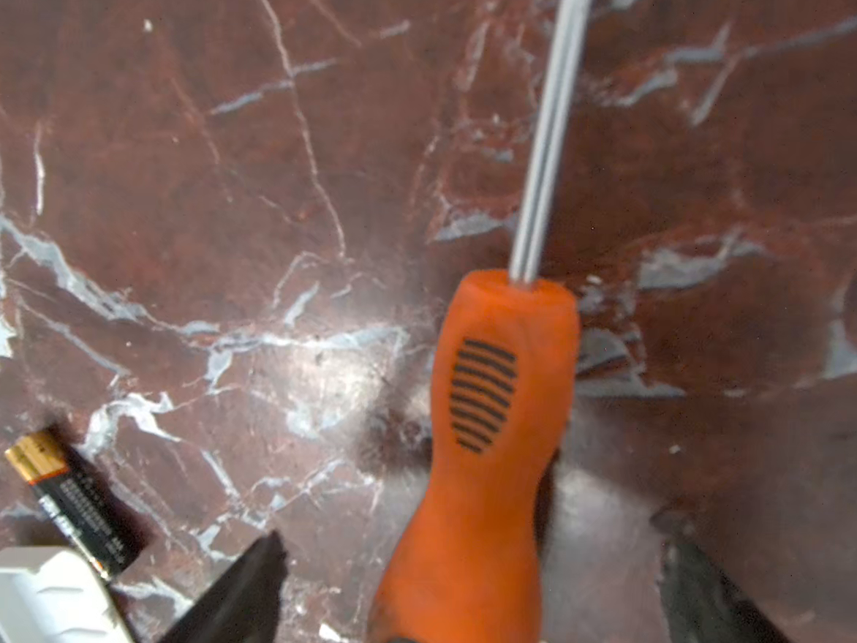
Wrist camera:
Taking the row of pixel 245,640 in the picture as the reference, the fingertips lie above it.
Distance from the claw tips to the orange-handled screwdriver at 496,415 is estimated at 0.04 metres.
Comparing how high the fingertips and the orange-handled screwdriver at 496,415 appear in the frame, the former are lower.
